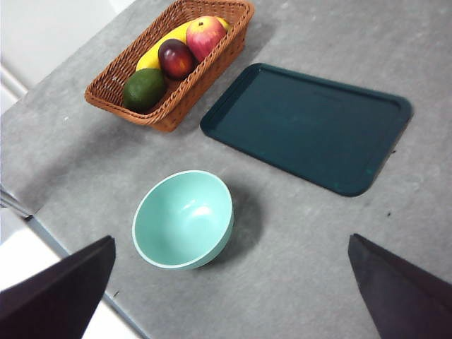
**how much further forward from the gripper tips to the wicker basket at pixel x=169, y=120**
For the fingertips to be even with the wicker basket, the arm must advance 38.6 centimeters.

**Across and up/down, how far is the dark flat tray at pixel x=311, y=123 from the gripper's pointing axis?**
Aligning the claw with the dark flat tray at pixel x=311, y=123 in the gripper's frame takes 11.2 centimeters right and 3.2 centimeters down.

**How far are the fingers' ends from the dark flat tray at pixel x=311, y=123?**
The gap between the jaw tips and the dark flat tray is about 35.6 centimeters.

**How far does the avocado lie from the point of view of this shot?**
Relative to the camera, the avocado sits at a depth of 51.8 centimeters.

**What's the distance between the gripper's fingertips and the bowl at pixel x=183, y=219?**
Measured at the fingertips, my distance to the bowl is 29.6 centimeters.

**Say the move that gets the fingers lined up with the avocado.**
You point straight at the avocado after moving 14.0 centimeters left and 0.6 centimeters up.

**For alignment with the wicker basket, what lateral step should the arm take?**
Laterally, the wicker basket lies away from the gripper tips by 9.8 centimeters left.

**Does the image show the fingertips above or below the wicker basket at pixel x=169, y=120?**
The fingertips appear below the wicker basket at pixel x=169, y=120 in the image.

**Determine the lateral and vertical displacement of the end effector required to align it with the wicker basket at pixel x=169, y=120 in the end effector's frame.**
In the end effector's frame, pointing the fingers straight at the wicker basket at pixel x=169, y=120 calls for a shift of 9.8 centimeters left and 3.7 centimeters down.

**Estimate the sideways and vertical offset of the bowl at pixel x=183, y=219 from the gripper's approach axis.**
The alignment correction needed for the bowl at pixel x=183, y=219 in the gripper frame is 6.2 centimeters left and 13.7 centimeters down.

